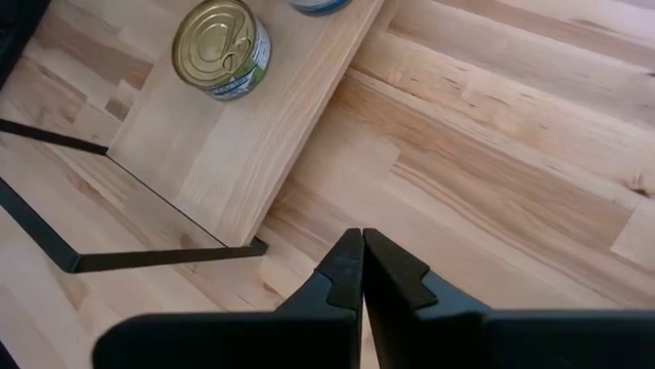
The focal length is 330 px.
1. I'm wondering how far the single tin @ (x=221, y=46) is from point (x=555, y=212). Answer in inches. Answer in JSON.
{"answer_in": 11.8}
2. Need depth of point (x=17, y=318) from the camera. Answer in inches. Answer in JSON.
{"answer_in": 16.3}
3. What depth does the camera see the shelf @ (x=242, y=144) at? Answer in inches. Answer in JSON.
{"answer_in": 11.8}
4. Need depth of the single tin @ (x=221, y=46) from the camera. Answer in inches. Answer in JSON.
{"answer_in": 11.2}
5. Tell me the distance from the camera to point (x=375, y=139). Answer in inches. Answer in JSON.
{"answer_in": 12.1}
6. How far away does point (x=555, y=212) sit from the point where this was shot? Answer in inches. Answer in JSON.
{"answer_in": 10.0}
7. Point (x=190, y=110) is how far from the camera? Answer in inches. Answer in JSON.
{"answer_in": 12.8}
